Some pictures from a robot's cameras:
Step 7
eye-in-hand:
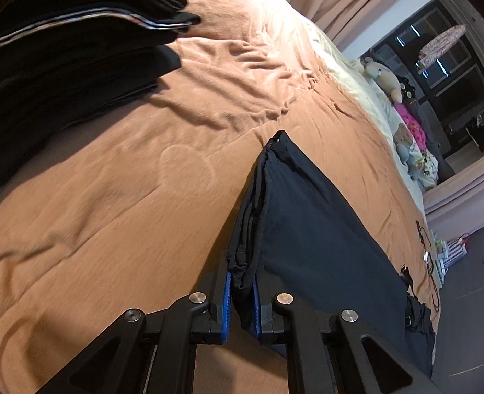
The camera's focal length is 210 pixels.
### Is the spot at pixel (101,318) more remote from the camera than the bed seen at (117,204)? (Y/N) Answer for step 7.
N.

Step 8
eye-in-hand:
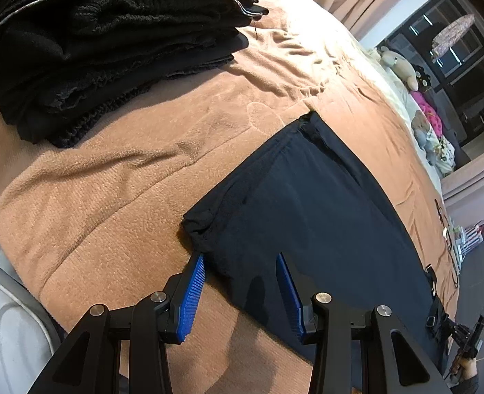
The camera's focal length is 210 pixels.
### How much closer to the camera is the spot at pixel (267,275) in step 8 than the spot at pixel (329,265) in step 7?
41 mm.

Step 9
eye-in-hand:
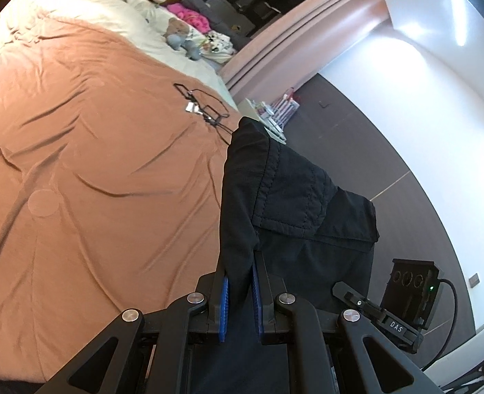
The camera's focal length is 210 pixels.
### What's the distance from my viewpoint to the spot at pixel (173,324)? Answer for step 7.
Around 59 mm.

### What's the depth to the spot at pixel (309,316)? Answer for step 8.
Around 67 mm.

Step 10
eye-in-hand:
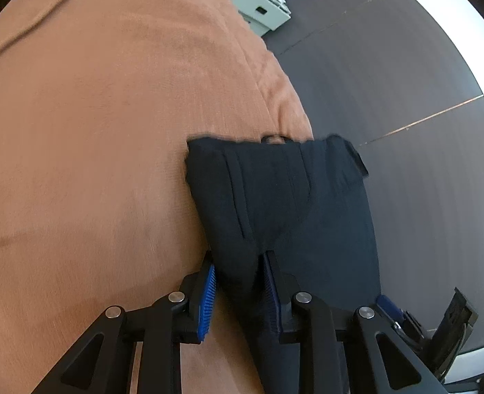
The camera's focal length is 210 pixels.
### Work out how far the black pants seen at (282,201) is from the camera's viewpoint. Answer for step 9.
Around 133 mm.

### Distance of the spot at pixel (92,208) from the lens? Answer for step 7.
Around 116 mm.

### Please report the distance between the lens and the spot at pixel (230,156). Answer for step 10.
Around 130 mm.

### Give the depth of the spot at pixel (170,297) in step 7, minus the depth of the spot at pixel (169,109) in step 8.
-39 mm.

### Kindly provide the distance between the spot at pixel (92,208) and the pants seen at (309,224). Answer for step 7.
Around 180 mm.

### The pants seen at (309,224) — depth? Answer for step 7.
Around 189 mm.

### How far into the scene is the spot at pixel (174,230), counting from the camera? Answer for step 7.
Around 148 mm.

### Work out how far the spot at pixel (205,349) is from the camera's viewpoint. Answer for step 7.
Around 116 mm.

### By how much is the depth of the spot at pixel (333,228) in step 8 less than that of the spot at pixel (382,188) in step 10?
664 mm.

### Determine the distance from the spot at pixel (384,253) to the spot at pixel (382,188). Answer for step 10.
Around 340 mm.

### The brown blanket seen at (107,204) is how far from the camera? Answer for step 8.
Around 103 mm.

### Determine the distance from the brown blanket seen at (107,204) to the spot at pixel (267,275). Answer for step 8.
Around 112 mm.

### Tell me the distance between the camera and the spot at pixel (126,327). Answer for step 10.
Around 59 mm.

